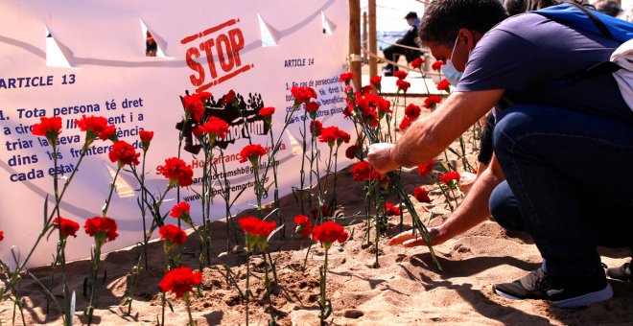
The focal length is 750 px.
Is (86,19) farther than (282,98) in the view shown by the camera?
No

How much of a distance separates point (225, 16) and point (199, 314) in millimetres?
1905

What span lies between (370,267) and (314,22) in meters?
2.05

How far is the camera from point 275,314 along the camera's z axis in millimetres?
2533

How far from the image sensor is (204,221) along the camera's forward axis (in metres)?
2.94

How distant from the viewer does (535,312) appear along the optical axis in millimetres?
2521

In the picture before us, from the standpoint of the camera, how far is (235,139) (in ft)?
13.3

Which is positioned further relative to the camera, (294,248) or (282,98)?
(282,98)

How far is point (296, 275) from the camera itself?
2887 mm

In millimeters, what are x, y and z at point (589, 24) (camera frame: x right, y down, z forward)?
(881, -448, 2438)

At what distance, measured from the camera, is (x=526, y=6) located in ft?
12.4

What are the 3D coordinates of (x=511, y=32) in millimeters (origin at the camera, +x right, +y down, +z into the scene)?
(605, -406, 2338)

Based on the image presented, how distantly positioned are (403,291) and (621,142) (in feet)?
3.00

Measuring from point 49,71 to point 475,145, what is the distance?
3.16 meters

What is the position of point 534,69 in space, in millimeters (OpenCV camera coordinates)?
(677, -290, 2342)

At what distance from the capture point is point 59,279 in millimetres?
3031

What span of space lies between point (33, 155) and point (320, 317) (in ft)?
4.96

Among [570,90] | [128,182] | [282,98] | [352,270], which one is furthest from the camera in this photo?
[282,98]

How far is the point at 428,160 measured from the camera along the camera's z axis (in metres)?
2.50

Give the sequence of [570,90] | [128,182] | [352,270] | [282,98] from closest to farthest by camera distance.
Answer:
[570,90]
[352,270]
[128,182]
[282,98]

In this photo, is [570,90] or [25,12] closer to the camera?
[570,90]

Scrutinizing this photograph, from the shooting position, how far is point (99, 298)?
9.20 feet

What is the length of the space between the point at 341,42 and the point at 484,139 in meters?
1.93
